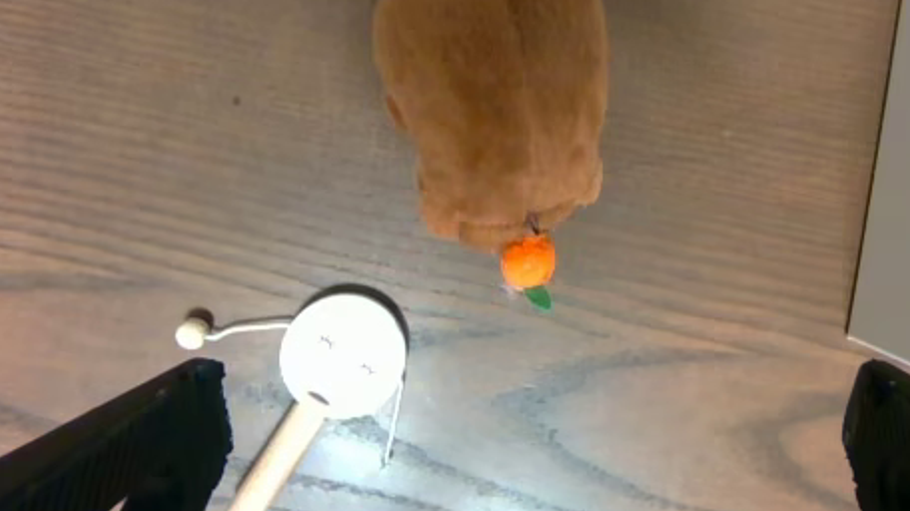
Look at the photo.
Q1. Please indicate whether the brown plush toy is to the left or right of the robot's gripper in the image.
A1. left

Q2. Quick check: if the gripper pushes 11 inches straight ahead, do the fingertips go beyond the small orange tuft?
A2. yes

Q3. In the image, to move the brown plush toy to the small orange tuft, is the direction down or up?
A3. down

